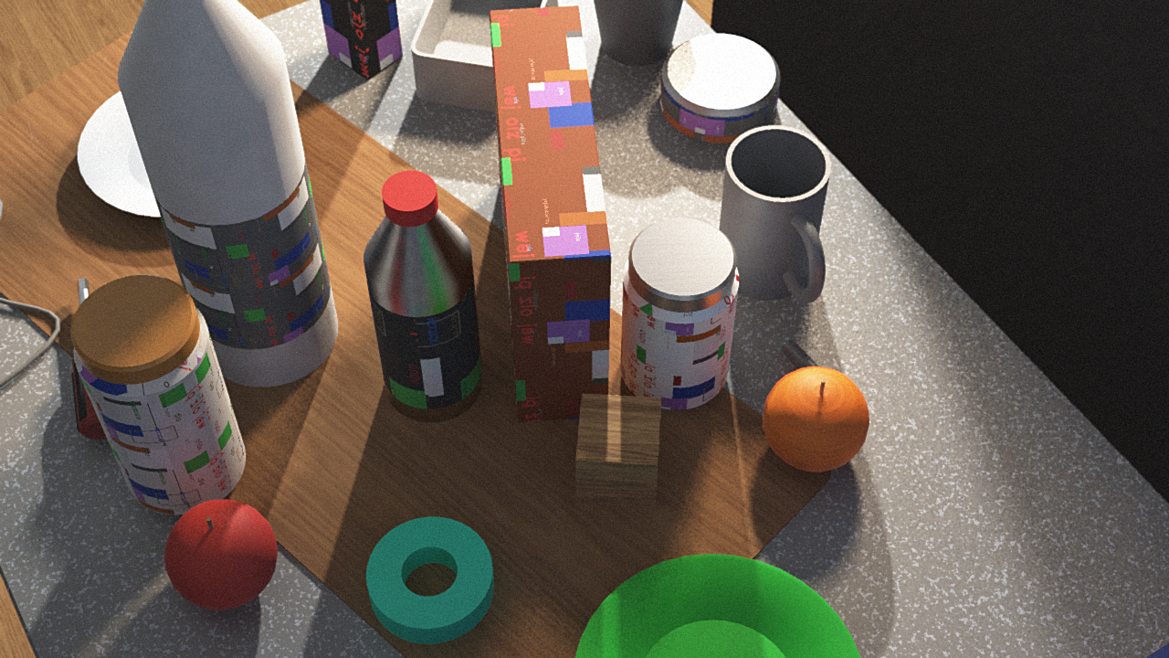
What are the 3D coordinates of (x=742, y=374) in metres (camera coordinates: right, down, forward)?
(0.101, 0.029, 1.005)

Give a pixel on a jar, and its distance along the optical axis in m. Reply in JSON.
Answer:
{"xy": [679, 313], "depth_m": 0.908}

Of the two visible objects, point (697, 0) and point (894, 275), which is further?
point (697, 0)

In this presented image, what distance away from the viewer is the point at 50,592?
91.0 cm

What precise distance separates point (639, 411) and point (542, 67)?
216mm

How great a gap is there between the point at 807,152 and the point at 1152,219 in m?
0.26

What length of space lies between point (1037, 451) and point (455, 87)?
18.85 inches

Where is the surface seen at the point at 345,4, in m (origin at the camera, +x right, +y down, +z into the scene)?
(-0.170, -0.231, 1.120)

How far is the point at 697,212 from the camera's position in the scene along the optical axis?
3.573ft

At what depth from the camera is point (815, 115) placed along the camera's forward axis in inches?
56.07

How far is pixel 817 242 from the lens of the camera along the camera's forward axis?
38.01 inches

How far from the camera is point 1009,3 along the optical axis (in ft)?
3.67

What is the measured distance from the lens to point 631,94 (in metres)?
1.16

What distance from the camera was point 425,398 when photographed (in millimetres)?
959

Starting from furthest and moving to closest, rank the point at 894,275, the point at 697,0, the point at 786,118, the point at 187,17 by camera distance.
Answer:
1. the point at 697,0
2. the point at 786,118
3. the point at 894,275
4. the point at 187,17

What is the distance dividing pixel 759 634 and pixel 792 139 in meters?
0.32

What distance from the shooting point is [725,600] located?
89.4 centimetres

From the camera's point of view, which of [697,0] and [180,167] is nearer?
[180,167]
